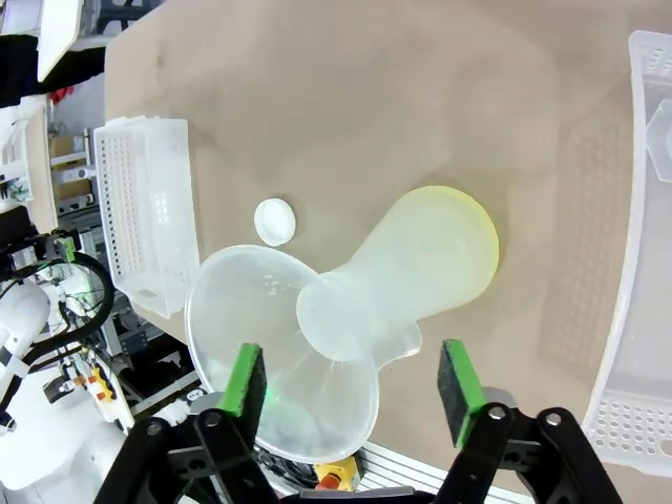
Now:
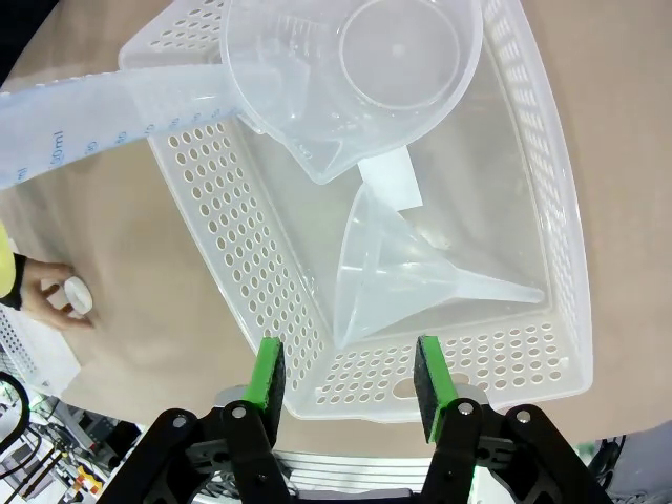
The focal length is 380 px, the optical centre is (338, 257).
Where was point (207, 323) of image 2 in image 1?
[465, 322]
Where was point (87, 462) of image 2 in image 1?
[107, 368]
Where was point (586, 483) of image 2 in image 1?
on the gripper
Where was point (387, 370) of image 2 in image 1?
[652, 428]
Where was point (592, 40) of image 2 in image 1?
out of view
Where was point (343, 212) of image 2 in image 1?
out of view
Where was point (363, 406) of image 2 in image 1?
[640, 457]
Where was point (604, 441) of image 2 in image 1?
out of view
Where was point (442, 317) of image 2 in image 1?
out of view
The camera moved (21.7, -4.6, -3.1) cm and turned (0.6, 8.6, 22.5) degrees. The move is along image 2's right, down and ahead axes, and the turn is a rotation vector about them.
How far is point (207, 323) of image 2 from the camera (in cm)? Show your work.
Match in image 1: (465, 322)
Lens distortion: too large to triangulate
Depth by eye ≈ 37.6 cm
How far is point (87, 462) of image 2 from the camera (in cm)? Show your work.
Match in image 1: (107, 368)
Lens distortion: too large to triangulate
Depth by eye ≈ 137.8 cm
